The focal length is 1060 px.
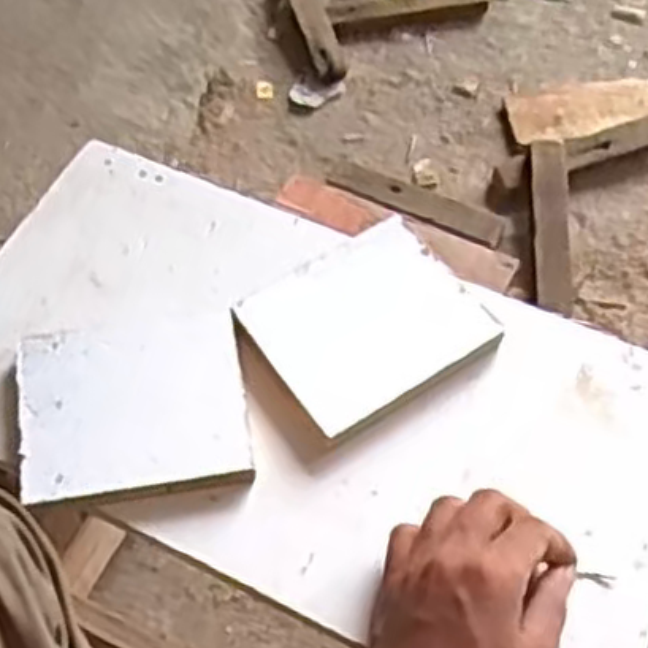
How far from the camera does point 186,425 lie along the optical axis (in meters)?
0.571

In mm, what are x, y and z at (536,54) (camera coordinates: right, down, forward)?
(221, -281, 1097)

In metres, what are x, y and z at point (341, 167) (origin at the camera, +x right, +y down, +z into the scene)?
(0.017, -0.152, 1.020)

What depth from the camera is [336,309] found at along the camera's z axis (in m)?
0.610

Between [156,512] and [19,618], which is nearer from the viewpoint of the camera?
[19,618]

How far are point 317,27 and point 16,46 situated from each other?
0.316m

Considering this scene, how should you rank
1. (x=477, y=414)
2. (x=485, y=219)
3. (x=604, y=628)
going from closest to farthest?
(x=604, y=628) → (x=477, y=414) → (x=485, y=219)

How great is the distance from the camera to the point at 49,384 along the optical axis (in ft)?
1.915

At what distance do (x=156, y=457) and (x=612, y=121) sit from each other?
64.9cm

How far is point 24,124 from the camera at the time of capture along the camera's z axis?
100.8 centimetres

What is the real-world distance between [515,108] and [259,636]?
567 mm

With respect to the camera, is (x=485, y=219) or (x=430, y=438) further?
(x=485, y=219)

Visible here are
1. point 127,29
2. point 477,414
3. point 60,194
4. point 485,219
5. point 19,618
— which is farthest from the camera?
point 127,29

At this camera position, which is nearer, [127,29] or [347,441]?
[347,441]

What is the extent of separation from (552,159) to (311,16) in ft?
1.038

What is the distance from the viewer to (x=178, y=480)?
0.560m

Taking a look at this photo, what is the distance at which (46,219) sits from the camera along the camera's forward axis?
66.1 centimetres

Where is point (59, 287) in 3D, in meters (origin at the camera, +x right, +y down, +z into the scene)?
(-0.159, -0.022, 0.630)

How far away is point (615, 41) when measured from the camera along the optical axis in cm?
110.4

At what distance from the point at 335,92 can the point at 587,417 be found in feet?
1.889

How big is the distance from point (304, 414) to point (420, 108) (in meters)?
0.561

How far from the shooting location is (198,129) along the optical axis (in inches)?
40.71

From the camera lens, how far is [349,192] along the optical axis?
989mm
